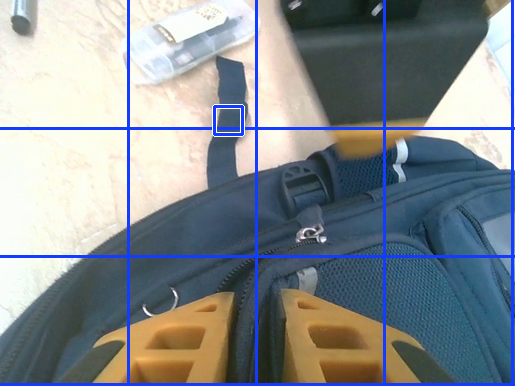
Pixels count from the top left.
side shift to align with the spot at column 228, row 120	25mm left
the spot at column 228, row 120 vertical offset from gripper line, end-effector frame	8mm up
